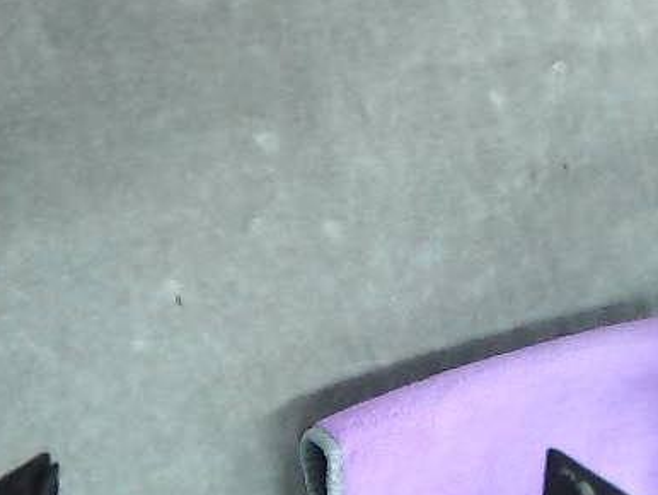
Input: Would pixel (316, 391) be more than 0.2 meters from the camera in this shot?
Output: yes
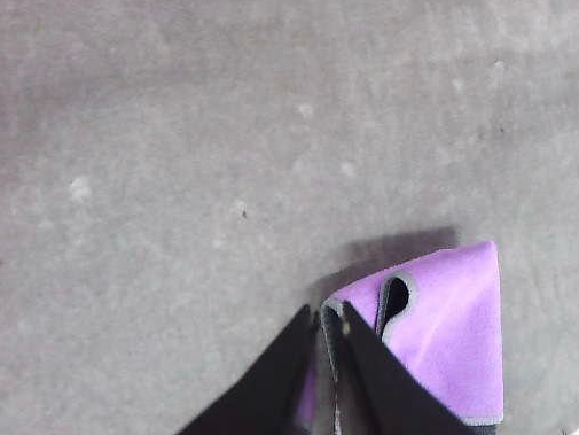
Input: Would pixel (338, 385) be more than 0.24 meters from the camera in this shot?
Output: no
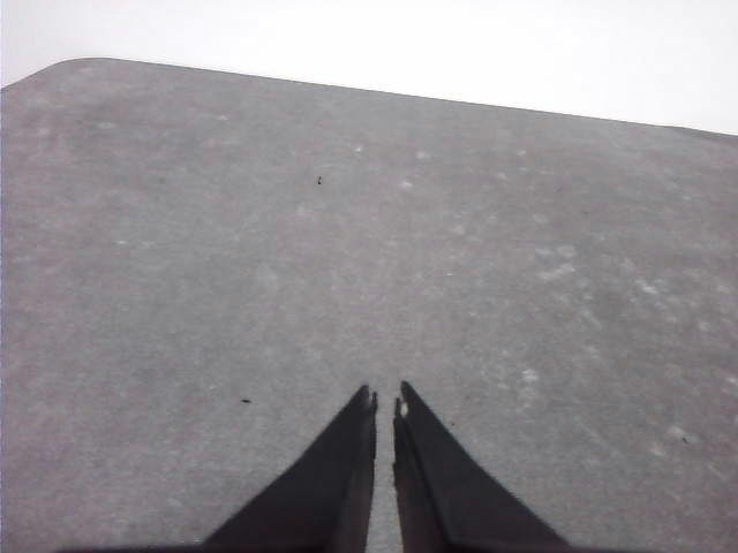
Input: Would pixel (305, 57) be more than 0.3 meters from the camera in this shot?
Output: yes
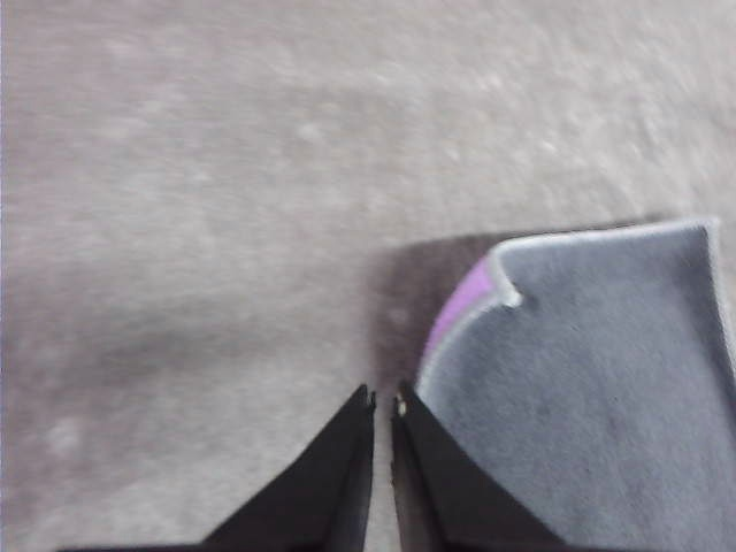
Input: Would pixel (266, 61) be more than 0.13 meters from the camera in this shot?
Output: yes
